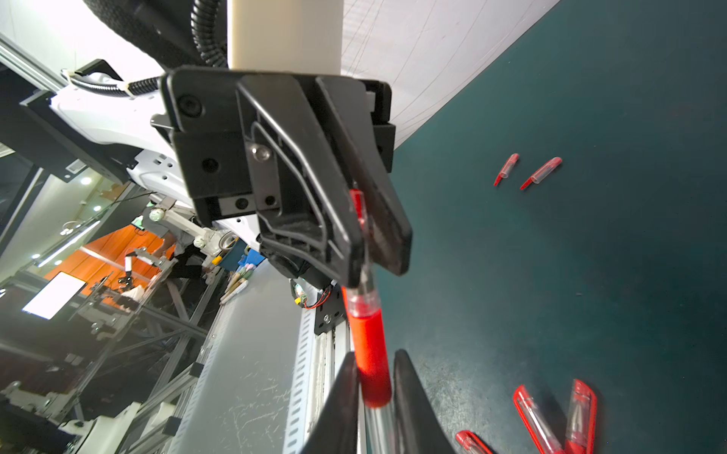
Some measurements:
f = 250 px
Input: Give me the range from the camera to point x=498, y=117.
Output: 447 mm.
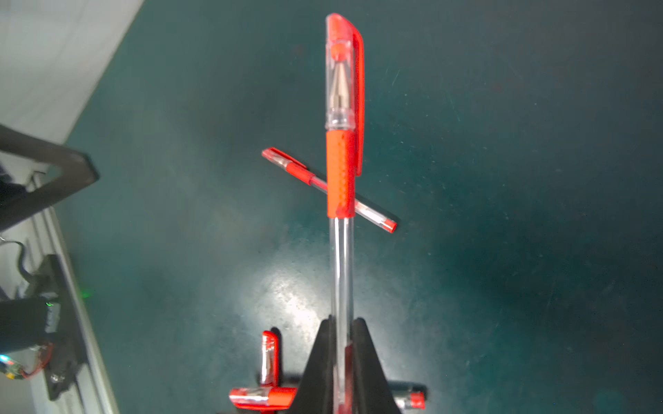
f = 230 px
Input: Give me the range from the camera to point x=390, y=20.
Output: 224 mm.
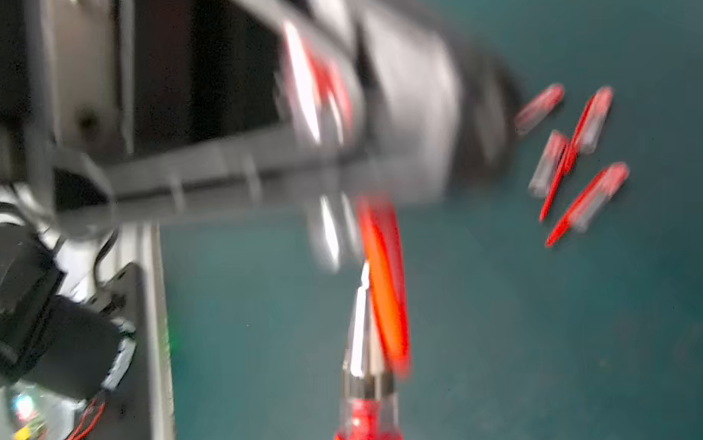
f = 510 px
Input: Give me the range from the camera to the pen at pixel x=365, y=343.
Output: 71 mm.
